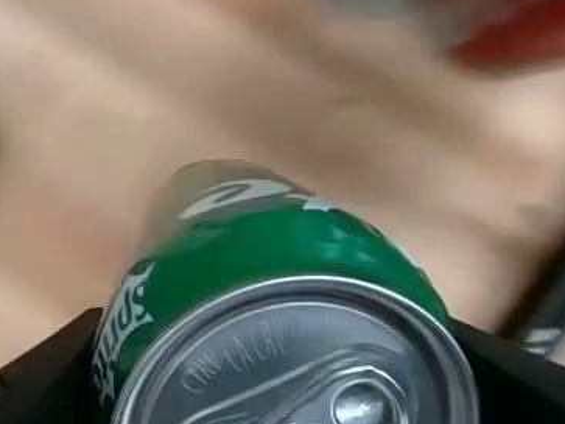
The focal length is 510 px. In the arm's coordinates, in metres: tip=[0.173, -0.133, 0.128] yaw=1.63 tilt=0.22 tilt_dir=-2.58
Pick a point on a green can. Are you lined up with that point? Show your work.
Green can: pixel (284, 321)
Spot straight below the gripper: (279, 329)
Offset right in the picture ≈ 0.001 m
Offset up in the picture ≈ 0.014 m
Picture right, in the arm's axes = (cos(yaw), sin(yaw)) = (cos(1.63), sin(1.63)) = (-0.059, 0.998)
Picture up, in the arm's axes = (-sin(yaw), cos(yaw)) = (-0.998, -0.059)
Move = offset right * picture right + offset up * picture up = 0.001 * (-0.059, 0.998) + 0.014 * (-0.998, -0.059) = (-0.014, 0.000) m
New position = tip + move = (0.173, -0.133) + (-0.014, 0.000) = (0.159, -0.133) m
Distance to move = sqrt((-0.014)^2 + 0.000^2) = 0.014 m
Lined up (within 0.02 m)? 0.014 < 0.02, so yes
